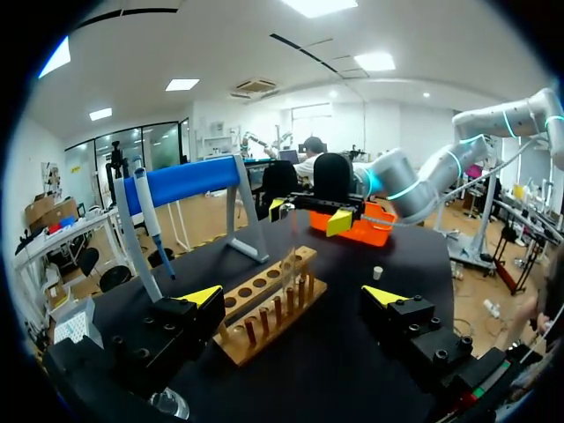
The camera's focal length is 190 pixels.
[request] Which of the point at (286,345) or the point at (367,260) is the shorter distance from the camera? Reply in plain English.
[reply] the point at (286,345)
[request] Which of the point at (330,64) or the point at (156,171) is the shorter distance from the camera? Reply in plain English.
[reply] the point at (156,171)
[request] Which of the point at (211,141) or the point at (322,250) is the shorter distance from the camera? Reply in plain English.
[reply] the point at (322,250)
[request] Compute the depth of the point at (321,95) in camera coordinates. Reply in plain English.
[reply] About 416.5 cm.
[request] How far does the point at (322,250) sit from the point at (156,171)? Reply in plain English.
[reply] About 45.7 cm apart.
